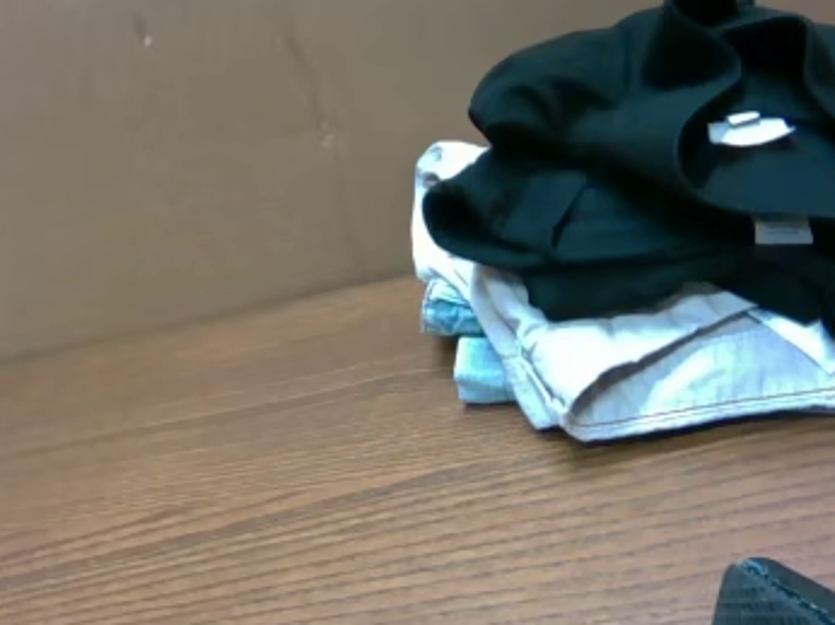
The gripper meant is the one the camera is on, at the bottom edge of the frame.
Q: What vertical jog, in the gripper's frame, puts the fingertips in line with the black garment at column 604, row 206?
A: 3.6 cm down
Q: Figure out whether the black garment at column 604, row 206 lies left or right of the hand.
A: right
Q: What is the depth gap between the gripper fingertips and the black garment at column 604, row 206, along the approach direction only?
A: around 28.2 cm
